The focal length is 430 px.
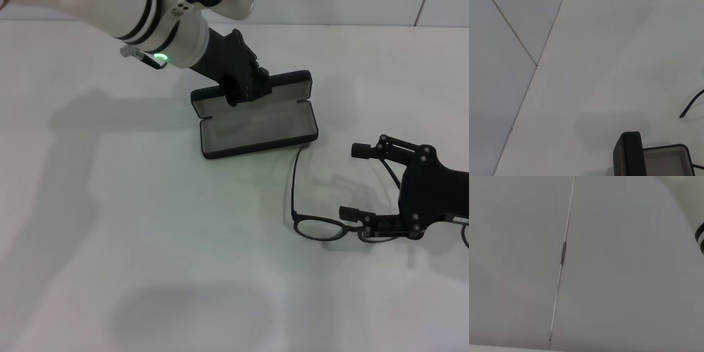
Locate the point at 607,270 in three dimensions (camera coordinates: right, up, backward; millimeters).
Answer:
(38, -11, -765)

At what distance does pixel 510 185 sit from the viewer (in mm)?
705

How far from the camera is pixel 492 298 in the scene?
73.3 cm

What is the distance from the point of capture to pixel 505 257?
72.5cm

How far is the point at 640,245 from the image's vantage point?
2.515ft

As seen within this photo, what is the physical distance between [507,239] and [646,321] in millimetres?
293

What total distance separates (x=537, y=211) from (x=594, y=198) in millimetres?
99

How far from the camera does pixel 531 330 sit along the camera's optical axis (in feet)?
2.496

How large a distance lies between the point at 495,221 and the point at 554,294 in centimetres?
15.9

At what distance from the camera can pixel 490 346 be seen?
2.458 ft

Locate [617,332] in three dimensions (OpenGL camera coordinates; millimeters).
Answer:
(58, -126, -792)

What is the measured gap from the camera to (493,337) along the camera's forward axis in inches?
29.45

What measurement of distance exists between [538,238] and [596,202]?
115 mm

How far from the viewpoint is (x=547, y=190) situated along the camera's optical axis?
716mm

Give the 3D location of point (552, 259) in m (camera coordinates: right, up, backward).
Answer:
(-0.059, 0.007, -0.743)

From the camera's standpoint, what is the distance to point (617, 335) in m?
0.794

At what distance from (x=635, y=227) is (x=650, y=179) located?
0.284 ft

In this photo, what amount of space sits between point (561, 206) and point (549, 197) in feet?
0.085
